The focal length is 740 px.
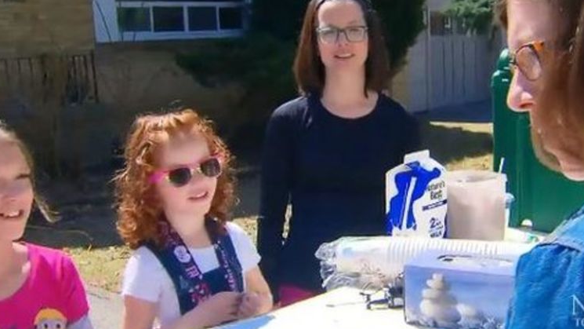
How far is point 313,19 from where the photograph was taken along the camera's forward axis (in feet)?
8.18

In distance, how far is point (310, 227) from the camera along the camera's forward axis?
2380mm

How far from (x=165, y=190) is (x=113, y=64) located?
8.00 meters

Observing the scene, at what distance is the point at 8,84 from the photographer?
27.6 feet

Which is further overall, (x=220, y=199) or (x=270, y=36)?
(x=270, y=36)

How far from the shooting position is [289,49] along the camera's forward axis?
961 centimetres

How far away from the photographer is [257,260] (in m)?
2.18

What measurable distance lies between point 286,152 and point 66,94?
272 inches

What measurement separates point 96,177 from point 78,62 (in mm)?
1525

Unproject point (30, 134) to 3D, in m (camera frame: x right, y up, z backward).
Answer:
(-2.82, 0.32, -8.04)

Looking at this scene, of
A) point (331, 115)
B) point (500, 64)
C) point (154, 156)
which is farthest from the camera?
point (500, 64)

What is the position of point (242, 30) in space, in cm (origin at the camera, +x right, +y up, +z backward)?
(-75, 204, -1118)

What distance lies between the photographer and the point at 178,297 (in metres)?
1.94

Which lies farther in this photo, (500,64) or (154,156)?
(500,64)

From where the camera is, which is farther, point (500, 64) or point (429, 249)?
point (500, 64)

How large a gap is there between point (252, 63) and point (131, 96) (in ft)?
5.58

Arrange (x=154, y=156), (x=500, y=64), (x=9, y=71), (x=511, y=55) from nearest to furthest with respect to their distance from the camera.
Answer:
(x=511, y=55) < (x=154, y=156) < (x=500, y=64) < (x=9, y=71)

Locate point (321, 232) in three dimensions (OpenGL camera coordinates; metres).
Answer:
(0.09, -0.22, -2.35)

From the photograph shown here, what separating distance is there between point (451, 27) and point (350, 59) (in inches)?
540

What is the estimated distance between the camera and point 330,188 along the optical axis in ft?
7.79

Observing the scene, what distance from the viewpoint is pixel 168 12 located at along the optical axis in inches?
413

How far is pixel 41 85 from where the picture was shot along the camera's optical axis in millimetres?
8291

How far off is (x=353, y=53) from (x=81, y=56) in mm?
7472
